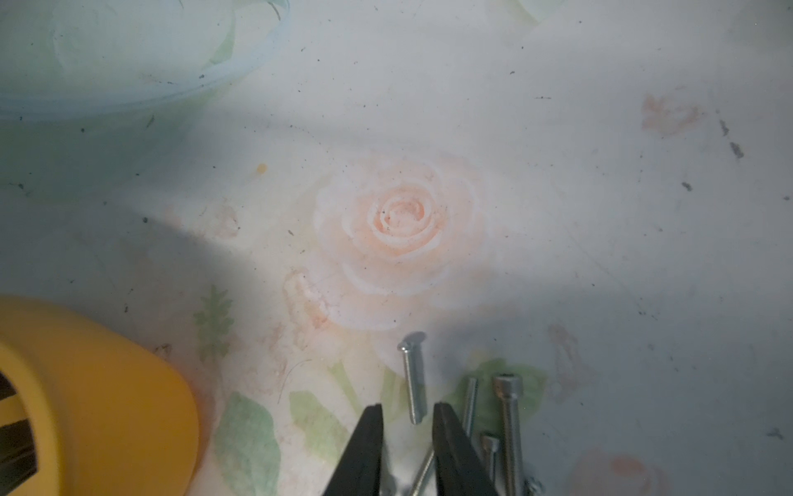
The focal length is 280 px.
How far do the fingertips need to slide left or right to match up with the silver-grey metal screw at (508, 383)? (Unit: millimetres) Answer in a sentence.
The arm's lateral step to align the jaws with the silver-grey metal screw at (508, 383) is 47 millimetres right.

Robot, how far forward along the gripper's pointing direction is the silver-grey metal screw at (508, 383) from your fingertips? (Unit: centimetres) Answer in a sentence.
The approach depth from the fingertips to the silver-grey metal screw at (508, 383) is about 2.5 centimetres.

